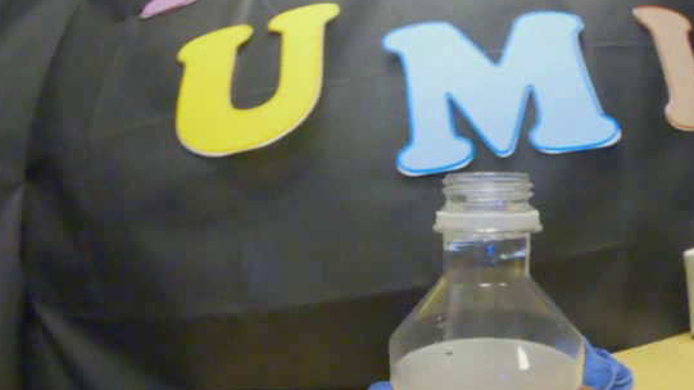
**Question:** Looking at this photo, what's the depth of the spot at pixel (367, 166)?
Options: 26 inches | 47 inches
**Answer:** 26 inches

**Question:** which is nearer, the spot at pixel (153, 68) or the spot at pixel (217, 381)
Options: the spot at pixel (217, 381) | the spot at pixel (153, 68)
**Answer:** the spot at pixel (217, 381)

**Question:** Does the camera see the spot at pixel (279, 367) from a shorter distance than the spot at pixel (526, 356)?
Options: Yes | No
**Answer:** No

**Question:** Estimate depth: the spot at pixel (452, 28).
Options: 27 inches | 87 inches | 48 inches | 156 inches
**Answer:** 27 inches

**Question:** Please report the distance between the lens and the spot at pixel (148, 57).
Options: 19 inches | 33 inches | 6 inches | 10 inches
**Answer:** 33 inches

